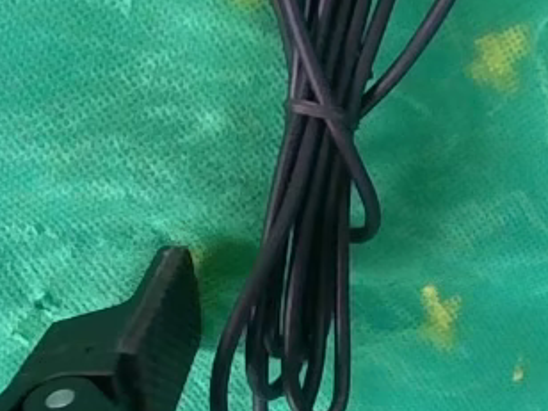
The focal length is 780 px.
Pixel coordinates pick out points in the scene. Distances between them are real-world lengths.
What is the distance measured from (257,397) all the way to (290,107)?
0.197ft

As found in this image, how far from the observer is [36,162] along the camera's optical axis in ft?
0.504

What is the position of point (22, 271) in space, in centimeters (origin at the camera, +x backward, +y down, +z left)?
(-15.8, 1.3, 4.8)

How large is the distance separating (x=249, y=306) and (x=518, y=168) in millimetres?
66

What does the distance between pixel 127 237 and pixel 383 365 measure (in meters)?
0.063

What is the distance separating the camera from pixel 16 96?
0.151 metres

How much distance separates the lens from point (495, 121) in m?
0.163

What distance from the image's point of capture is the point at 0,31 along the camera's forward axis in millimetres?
148

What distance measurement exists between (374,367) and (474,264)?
3.2 cm

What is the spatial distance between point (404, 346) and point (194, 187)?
5.9cm

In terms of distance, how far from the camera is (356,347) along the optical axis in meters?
0.171

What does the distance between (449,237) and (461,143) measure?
0.021 m

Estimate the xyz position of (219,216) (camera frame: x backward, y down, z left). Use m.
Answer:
(-0.160, 0.002, 0.010)

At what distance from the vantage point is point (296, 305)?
0.153 metres

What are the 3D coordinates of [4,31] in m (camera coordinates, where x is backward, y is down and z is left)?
(-0.148, -0.031, 0.048)

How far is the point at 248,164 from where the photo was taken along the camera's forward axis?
0.520 ft

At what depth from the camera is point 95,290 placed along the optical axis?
0.526 ft

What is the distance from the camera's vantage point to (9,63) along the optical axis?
0.489 feet
